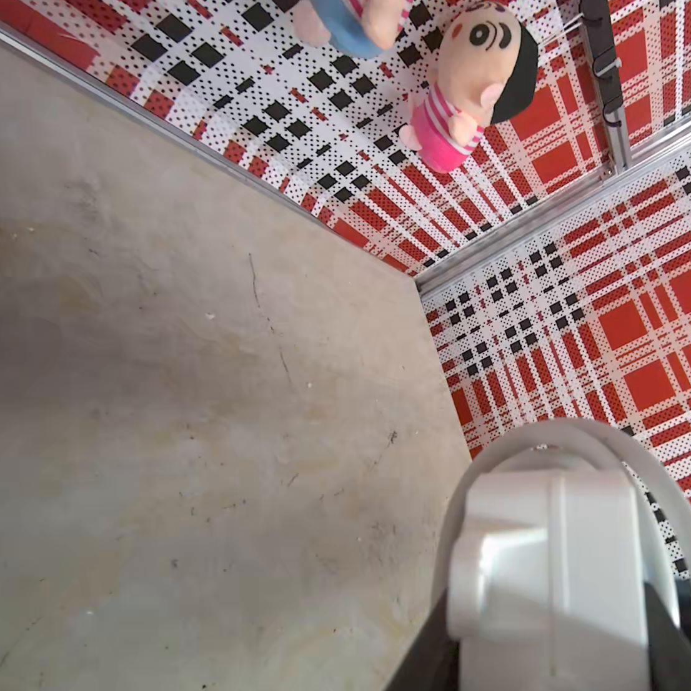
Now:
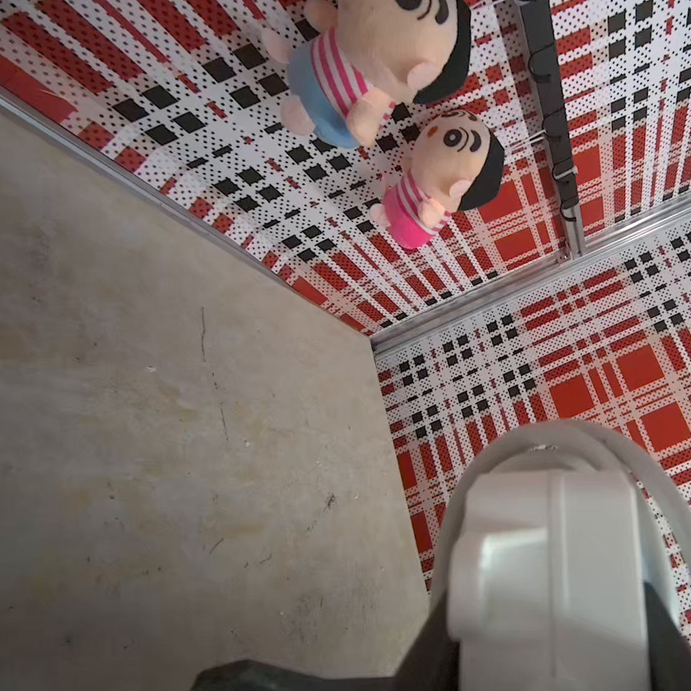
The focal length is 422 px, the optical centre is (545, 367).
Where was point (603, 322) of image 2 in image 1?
[654, 241]
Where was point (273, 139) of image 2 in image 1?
[293, 65]
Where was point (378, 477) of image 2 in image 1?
[435, 413]
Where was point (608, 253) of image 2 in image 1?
[658, 163]
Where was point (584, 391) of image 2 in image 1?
[636, 317]
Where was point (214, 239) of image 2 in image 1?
[252, 184]
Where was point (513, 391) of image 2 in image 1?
[562, 323]
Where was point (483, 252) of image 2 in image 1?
[521, 175]
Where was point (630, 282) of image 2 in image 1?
[683, 193]
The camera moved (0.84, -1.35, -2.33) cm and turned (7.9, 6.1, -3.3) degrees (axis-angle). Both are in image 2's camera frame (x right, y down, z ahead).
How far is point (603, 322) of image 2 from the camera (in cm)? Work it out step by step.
In image 1: (654, 241)
Lens distortion: small, but non-square pixels can throw off triangulation
Depth by eye ≈ 84.8 cm
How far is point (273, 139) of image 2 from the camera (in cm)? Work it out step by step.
In image 1: (293, 65)
Lens distortion: small, but non-square pixels can throw off triangulation
Depth by eye ≈ 50.0 cm
